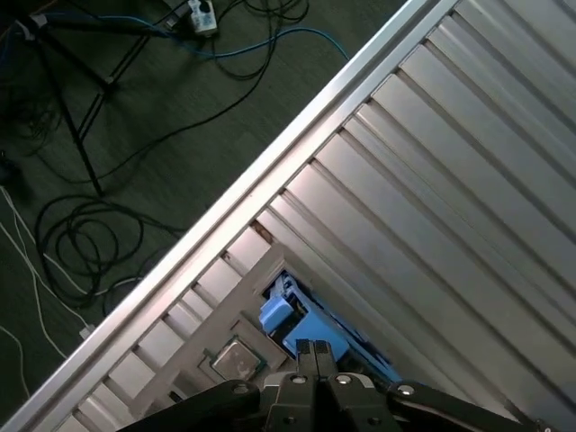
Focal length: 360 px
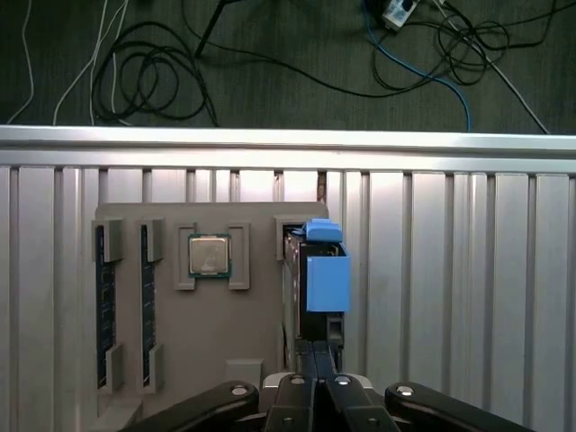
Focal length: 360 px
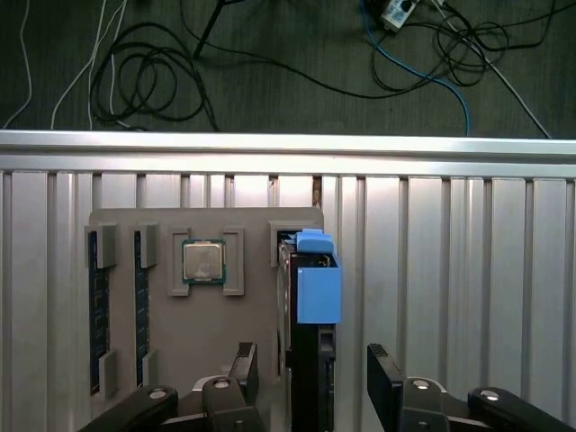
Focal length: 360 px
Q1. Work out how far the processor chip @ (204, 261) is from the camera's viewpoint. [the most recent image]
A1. Around 0.303 m

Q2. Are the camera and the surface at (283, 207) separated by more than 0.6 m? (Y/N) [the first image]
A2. N

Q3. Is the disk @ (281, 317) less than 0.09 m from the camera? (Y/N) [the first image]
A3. N

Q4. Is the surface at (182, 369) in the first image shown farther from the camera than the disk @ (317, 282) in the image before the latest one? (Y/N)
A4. Y

